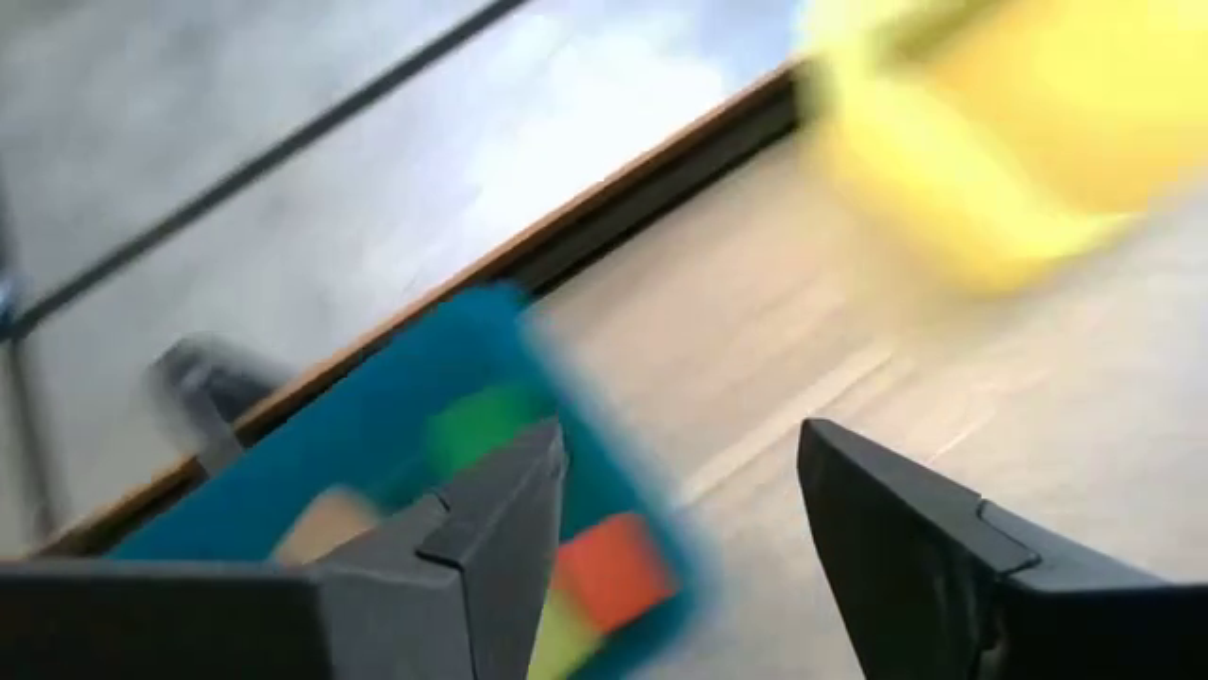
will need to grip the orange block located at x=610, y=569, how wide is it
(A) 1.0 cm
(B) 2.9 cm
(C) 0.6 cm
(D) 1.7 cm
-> (B) 2.9 cm
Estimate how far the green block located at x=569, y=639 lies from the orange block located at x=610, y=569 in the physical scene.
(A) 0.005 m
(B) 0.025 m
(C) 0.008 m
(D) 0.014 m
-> (B) 0.025 m
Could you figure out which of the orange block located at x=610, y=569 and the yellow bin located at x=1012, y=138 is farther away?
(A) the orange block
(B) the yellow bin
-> (B) the yellow bin
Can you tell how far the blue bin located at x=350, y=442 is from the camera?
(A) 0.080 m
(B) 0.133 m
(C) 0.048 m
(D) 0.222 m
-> (D) 0.222 m
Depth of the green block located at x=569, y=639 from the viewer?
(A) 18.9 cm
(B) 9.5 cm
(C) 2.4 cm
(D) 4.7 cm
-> (A) 18.9 cm
